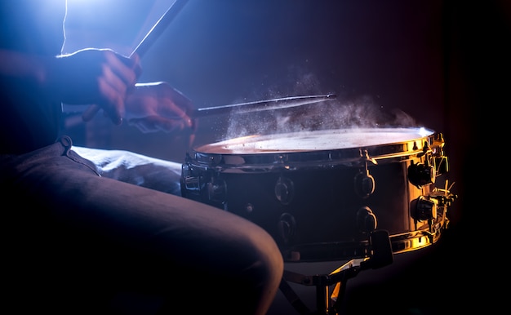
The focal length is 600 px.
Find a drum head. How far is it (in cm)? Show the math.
Pixel: (313, 147)
Edges: (194, 155), (431, 137)
Apparent size = sqrt((431 - 194)^2 + (155 - 137)^2) = 238 px
Actual size ≈ 34.4 cm
Depth = focal length * actual size / apparent size = 600 * 34.4 / 238 = 86.7 cm
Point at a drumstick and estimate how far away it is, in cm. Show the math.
Pixel: (261, 105)
Edges: (191, 113), (335, 95)
Apparent size = sqrt((335 - 191)^2 + (113 - 95)^2) = 145 px
Actual size ≈ 23.5 cm
Depth = focal length * actual size / apparent size = 600 * 23.5 / 145 = 97.2 cm
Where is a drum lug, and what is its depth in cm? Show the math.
Pixel: (365, 177)
Edges: (363, 197), (366, 150)
Apparent size = sqrt((366 - 363)^2 + (197 - 150)^2) = 47 px
Actual size ≈ 6.3 cm
Depth = focal length * actual size / apparent size = 600 * 6.3 / 47 = 80.4 cm
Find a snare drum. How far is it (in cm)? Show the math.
Pixel: (328, 188)
Edges: (181, 179), (451, 196)
Apparent size = sqrt((451 - 181)^2 + (196 - 179)^2) = 271 px
Actual size ≈ 36.8 cm
Depth = focal length * actual size / apparent size = 600 * 36.8 / 271 = 81.5 cm
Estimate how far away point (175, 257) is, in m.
0.661
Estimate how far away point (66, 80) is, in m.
0.767
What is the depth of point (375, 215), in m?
0.817
